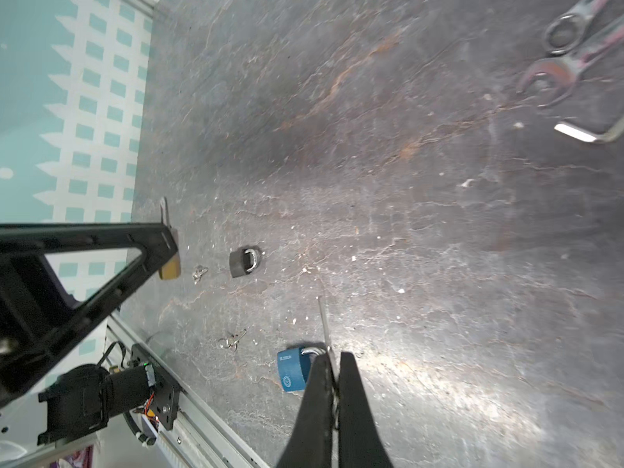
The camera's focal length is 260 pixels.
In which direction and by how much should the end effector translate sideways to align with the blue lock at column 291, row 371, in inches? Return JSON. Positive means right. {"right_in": -1.7}
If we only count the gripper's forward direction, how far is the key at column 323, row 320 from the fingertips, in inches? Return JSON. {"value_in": 5.1}
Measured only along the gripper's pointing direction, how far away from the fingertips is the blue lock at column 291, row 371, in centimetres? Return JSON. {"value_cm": 11.4}
